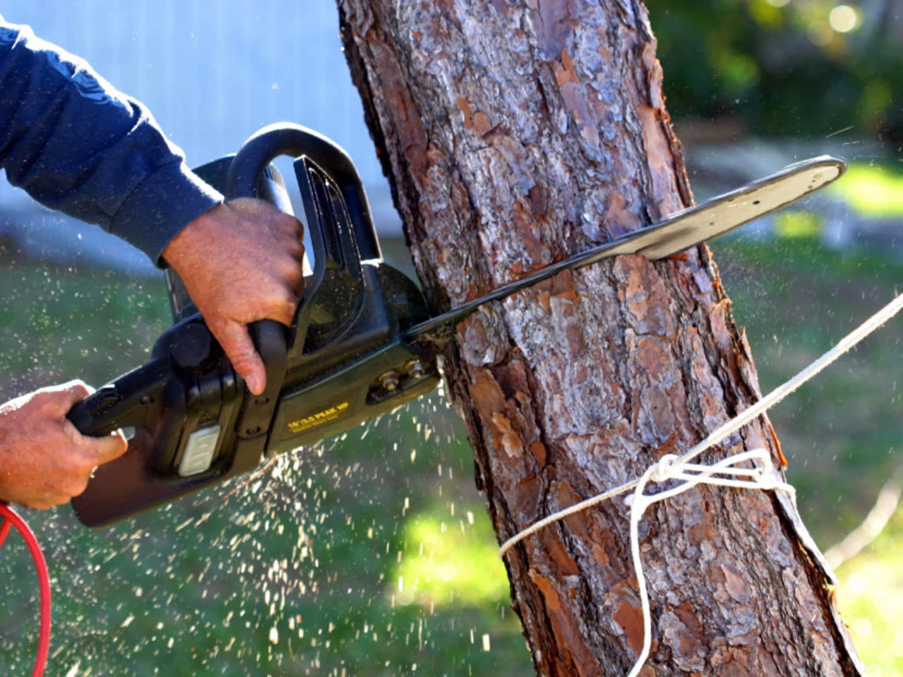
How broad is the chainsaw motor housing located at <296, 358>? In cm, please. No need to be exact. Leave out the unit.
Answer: 19
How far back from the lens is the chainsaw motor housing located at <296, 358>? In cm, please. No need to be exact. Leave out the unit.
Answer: 113
